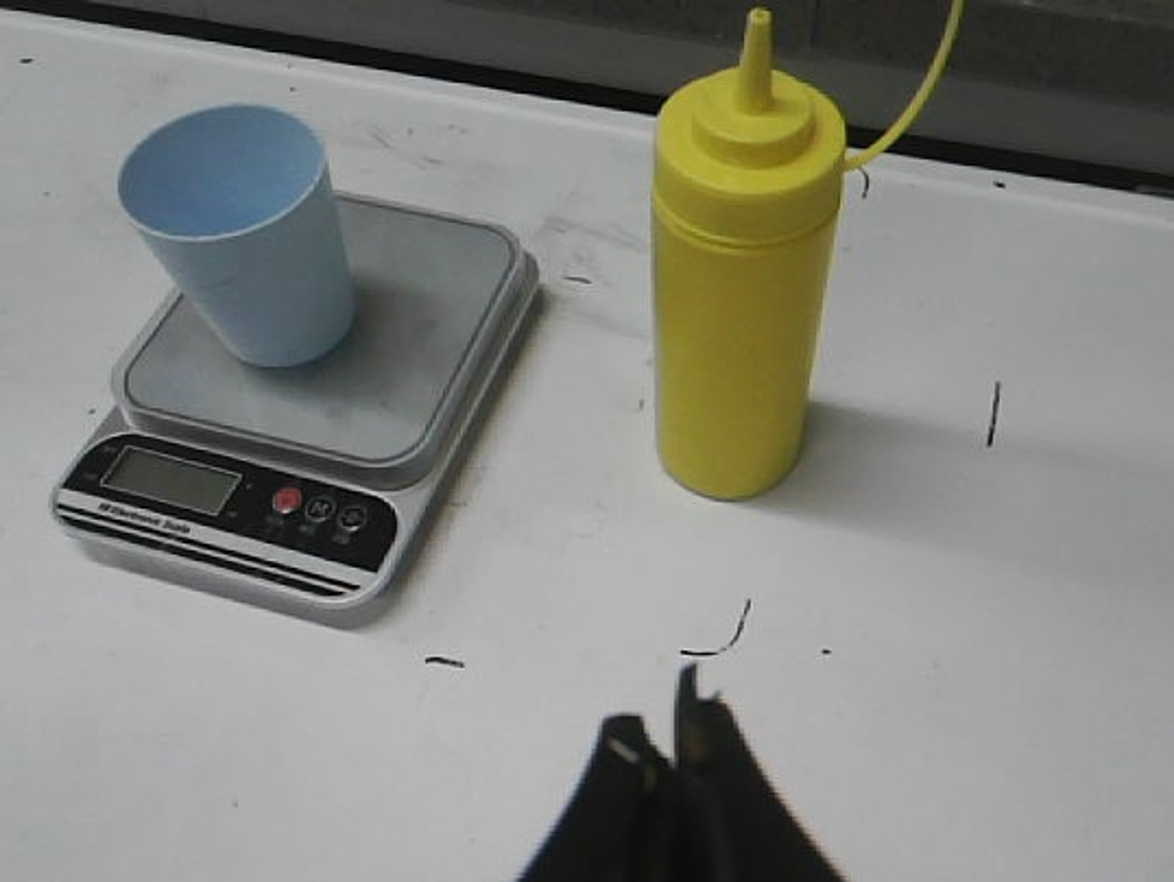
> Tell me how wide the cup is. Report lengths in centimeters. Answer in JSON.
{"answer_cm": 7.0}
